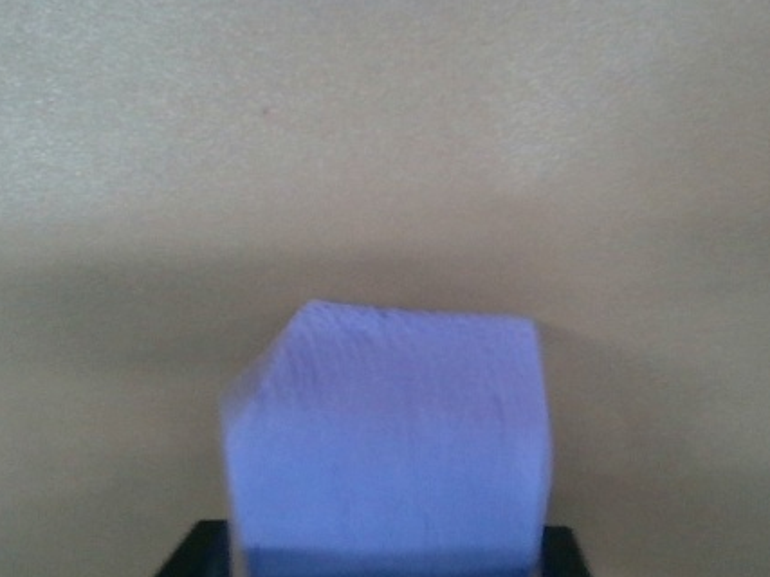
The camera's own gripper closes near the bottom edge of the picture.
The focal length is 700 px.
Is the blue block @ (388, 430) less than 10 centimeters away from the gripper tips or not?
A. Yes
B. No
A.
